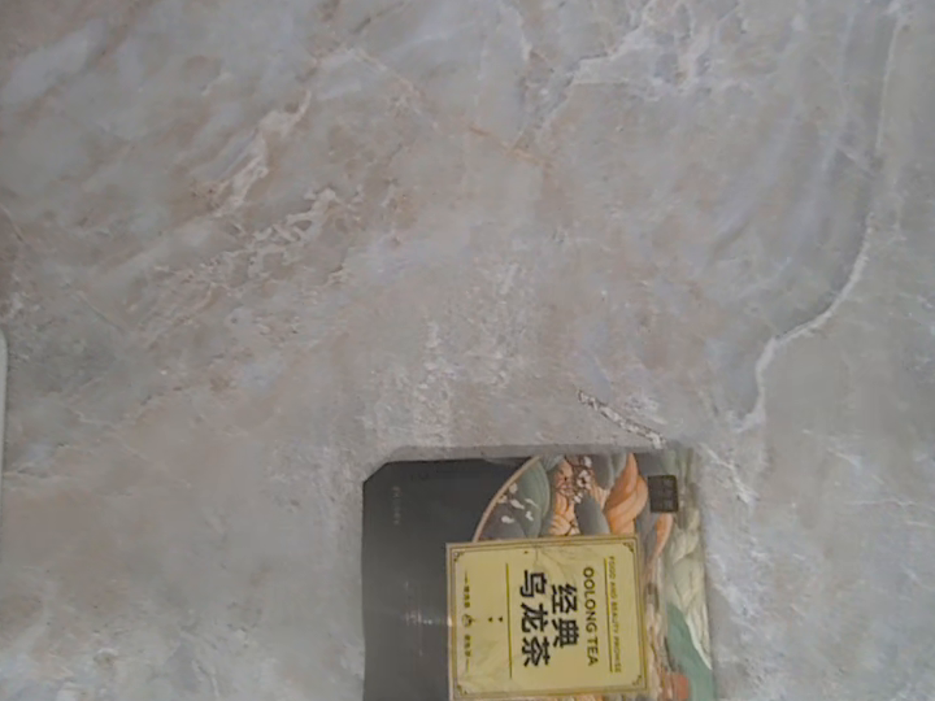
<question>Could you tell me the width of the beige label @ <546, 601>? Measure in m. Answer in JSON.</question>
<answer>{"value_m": 0.050}</answer>
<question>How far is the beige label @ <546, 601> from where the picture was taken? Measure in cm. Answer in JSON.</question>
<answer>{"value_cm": 23.1}</answer>
